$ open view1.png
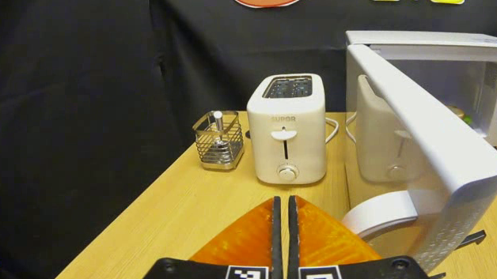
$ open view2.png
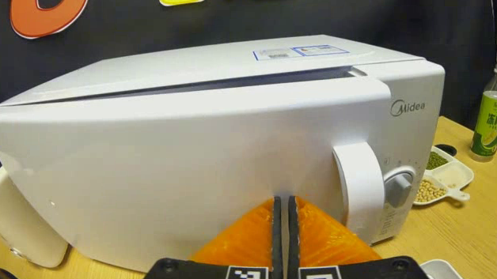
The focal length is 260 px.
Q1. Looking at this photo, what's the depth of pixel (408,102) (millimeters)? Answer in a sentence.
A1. Pixel (408,102) appears at a camera distance of 150 millimetres.

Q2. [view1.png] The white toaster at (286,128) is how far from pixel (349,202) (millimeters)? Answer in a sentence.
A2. distance from pixel (349,202) to the white toaster at (286,128) is roughly 162 millimetres

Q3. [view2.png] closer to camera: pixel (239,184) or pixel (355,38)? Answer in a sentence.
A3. Weighing pixel (239,184) against pixel (355,38) for camera distance, the nearer is pixel (239,184).

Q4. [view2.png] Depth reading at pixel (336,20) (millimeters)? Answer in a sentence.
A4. The range from the camera to pixel (336,20) is 525 millimetres.

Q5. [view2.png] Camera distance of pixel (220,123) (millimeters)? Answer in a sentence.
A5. From the lens, pixel (220,123) is about 131 millimetres away.

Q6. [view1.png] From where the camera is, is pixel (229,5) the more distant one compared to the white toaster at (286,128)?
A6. Yes

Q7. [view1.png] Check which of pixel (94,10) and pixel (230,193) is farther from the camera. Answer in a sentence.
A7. Of pixel (94,10) and pixel (230,193), the more remote from the camera is pixel (94,10).

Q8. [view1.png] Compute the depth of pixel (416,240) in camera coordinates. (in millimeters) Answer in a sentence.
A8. Along the camera's viewing axis, pixel (416,240) is 93 millimetres out.

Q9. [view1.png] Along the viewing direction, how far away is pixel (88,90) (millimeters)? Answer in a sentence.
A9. From the lens, pixel (88,90) is about 622 millimetres away.

